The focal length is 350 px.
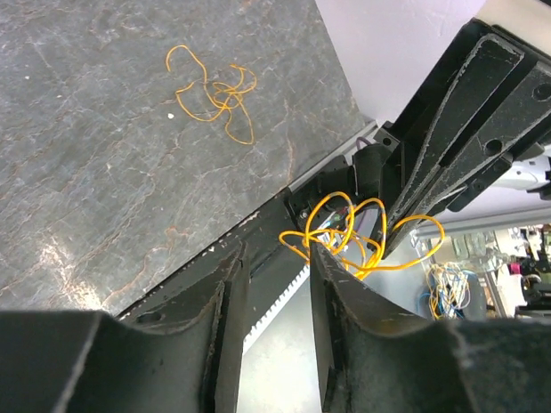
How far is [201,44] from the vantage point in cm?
45.4

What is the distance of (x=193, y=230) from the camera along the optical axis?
39.4 cm

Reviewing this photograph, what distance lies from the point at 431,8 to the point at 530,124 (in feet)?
1.942

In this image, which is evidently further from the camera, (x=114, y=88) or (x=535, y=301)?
(x=535, y=301)

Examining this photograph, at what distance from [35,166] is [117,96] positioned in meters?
0.109

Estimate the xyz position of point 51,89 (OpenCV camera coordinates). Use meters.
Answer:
(-0.200, -0.104, 0.313)

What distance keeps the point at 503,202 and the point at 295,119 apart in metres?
0.483

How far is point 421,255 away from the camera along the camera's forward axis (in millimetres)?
842

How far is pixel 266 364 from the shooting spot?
0.430 m

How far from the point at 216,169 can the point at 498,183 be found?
1.293 feet

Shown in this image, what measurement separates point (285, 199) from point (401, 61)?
1.367 feet

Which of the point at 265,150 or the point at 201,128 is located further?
the point at 265,150

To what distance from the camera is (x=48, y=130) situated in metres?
0.306

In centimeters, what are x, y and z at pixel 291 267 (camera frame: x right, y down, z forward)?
(2.3, 8.6, 49.5)

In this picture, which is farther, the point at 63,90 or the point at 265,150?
the point at 265,150

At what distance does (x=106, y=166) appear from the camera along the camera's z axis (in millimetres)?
336

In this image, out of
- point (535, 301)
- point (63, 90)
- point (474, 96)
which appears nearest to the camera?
point (474, 96)

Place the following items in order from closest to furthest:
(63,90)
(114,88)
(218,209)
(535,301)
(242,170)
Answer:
(63,90) → (114,88) → (218,209) → (242,170) → (535,301)

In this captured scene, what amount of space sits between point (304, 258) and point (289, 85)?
0.938 feet

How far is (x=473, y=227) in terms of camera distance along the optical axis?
762 mm

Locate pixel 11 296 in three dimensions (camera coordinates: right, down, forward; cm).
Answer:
(-20.0, 6.9, 26.6)

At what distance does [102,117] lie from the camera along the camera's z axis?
13.48 inches

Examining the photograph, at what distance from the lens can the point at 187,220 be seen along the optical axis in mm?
390
